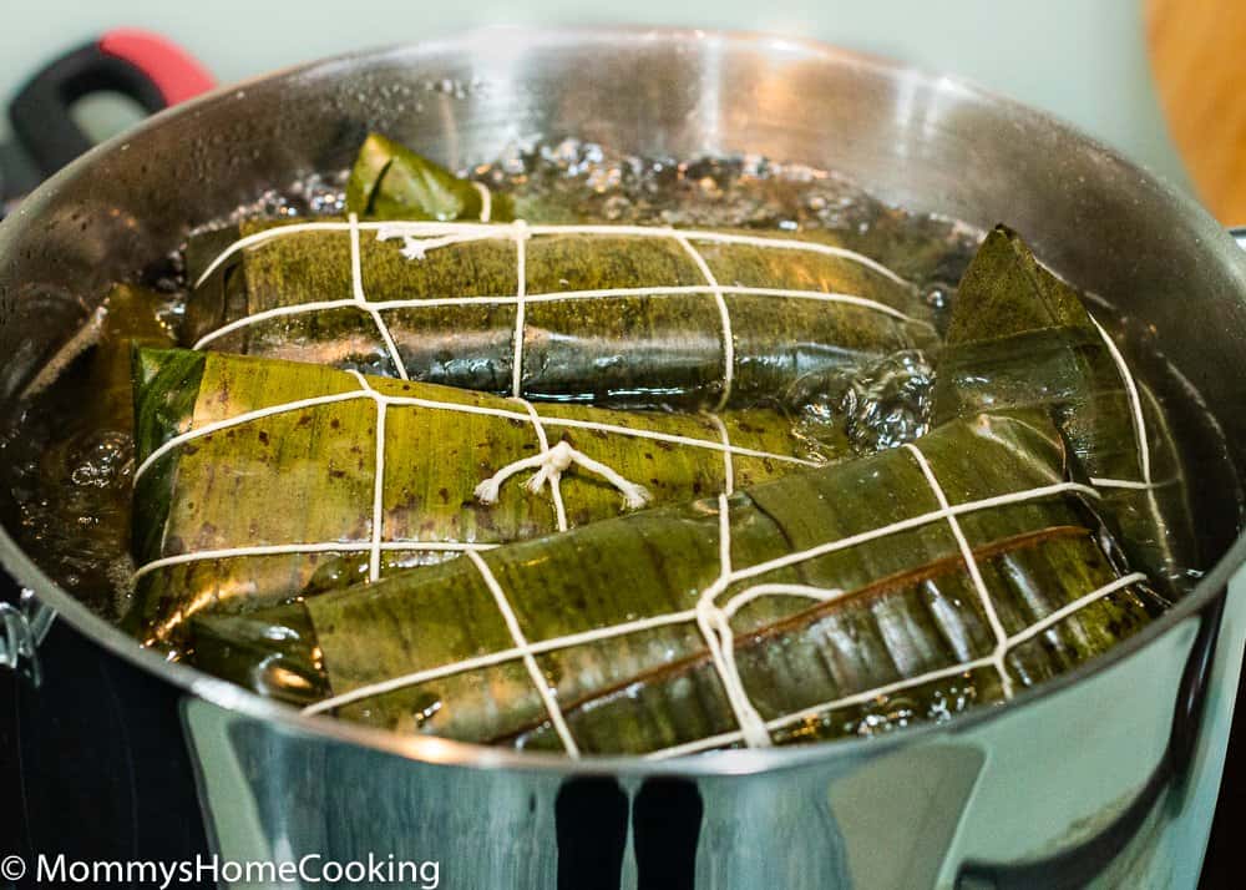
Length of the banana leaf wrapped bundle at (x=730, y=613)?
around 6.7in
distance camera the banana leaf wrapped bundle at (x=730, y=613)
around 13.0in
